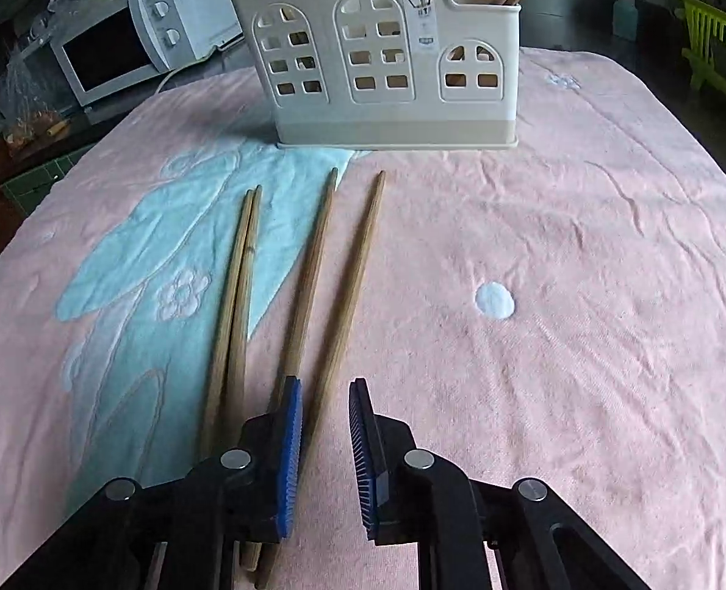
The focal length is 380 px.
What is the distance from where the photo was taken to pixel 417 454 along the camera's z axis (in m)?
0.080

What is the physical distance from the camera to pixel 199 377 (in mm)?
166

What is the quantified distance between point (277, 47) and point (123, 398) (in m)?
0.246

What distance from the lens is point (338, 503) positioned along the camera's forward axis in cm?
12.5

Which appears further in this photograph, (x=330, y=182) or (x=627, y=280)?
(x=330, y=182)

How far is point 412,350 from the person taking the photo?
0.531 ft

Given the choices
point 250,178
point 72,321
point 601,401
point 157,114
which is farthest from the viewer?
point 157,114

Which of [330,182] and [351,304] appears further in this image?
[330,182]

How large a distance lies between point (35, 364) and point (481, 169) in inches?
13.08

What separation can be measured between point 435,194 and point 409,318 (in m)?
0.091

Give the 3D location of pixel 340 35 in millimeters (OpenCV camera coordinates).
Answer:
(-10, -167, 201)

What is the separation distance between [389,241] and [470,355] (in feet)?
0.262

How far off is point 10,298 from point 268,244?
0.874 feet

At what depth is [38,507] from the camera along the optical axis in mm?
120

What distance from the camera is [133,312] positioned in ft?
0.655

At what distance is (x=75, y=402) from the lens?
6.40 inches

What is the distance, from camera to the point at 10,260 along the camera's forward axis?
0.274 meters

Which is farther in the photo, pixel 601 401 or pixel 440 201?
pixel 440 201

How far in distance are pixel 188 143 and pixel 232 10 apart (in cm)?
73.4

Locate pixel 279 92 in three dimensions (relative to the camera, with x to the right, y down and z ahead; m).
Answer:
(-0.059, -0.154, 0.250)

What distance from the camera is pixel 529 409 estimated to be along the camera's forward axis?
137mm

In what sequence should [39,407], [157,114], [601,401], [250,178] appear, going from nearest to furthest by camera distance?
1. [601,401]
2. [39,407]
3. [250,178]
4. [157,114]

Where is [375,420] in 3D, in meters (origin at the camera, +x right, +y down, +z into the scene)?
(0.004, 0.033, 0.096)
